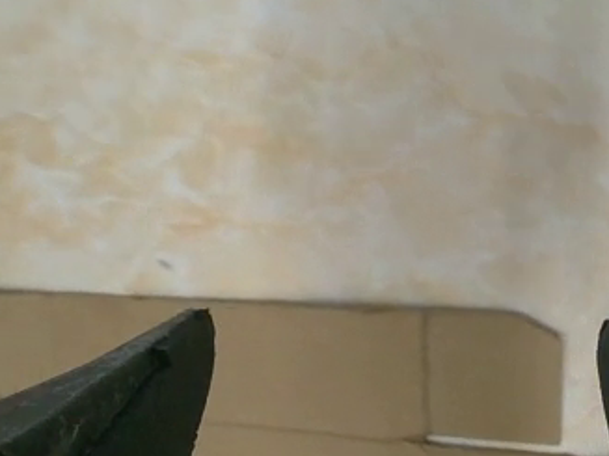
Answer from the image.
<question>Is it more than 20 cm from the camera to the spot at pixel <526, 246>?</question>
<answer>Yes.</answer>
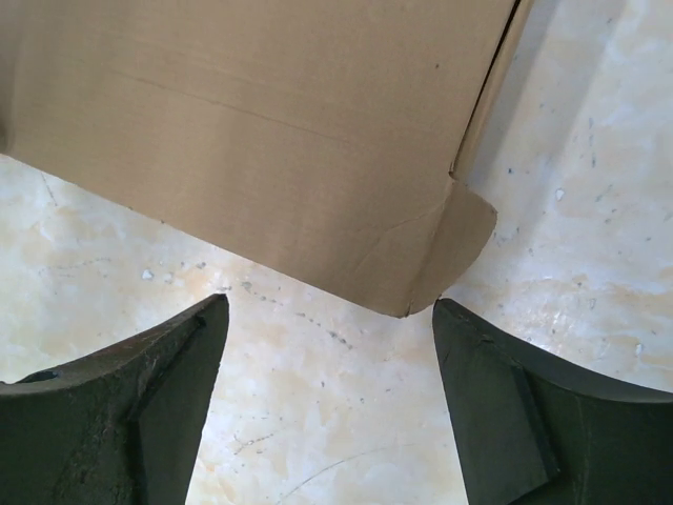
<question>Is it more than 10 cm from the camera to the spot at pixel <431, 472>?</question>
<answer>Yes.</answer>
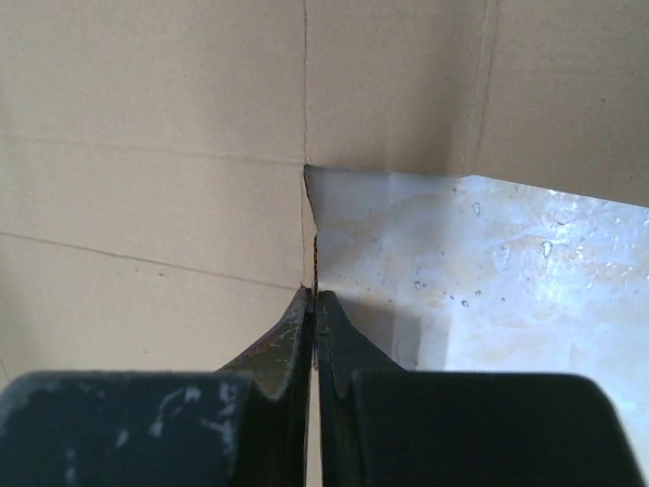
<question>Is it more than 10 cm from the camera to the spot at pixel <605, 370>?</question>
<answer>Yes.</answer>
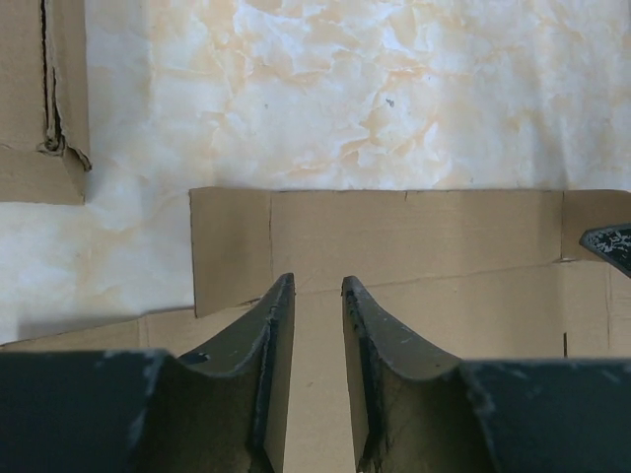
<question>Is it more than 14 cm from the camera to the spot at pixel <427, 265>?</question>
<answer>Yes.</answer>
